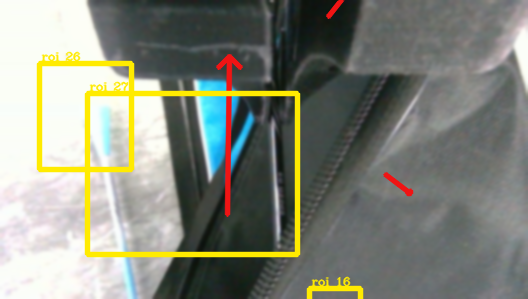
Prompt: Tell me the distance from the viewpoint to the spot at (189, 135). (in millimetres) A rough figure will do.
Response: 273

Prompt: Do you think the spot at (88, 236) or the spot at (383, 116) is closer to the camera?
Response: spot at (383, 116)

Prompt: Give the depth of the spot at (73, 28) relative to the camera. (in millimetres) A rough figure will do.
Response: 257

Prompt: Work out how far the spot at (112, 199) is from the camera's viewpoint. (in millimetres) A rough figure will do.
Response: 260

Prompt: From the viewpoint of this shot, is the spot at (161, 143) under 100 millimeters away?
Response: No

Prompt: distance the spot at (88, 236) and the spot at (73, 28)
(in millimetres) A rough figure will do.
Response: 200

